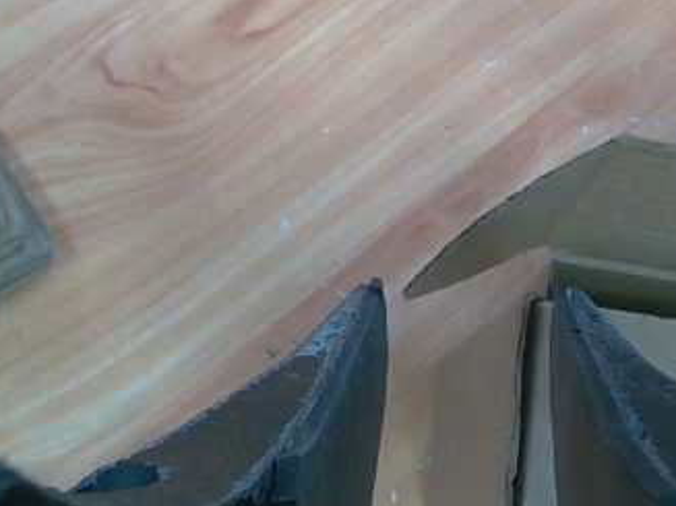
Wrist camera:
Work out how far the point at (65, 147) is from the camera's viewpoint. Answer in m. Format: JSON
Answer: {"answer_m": 0.290}
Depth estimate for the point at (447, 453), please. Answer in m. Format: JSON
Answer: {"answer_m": 0.253}
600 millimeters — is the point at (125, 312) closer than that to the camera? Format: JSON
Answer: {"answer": true}
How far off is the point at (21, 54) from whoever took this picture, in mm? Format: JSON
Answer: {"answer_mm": 297}
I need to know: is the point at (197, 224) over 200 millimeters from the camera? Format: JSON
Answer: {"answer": true}
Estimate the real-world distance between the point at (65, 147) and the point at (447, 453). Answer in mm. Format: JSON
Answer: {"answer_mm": 149}
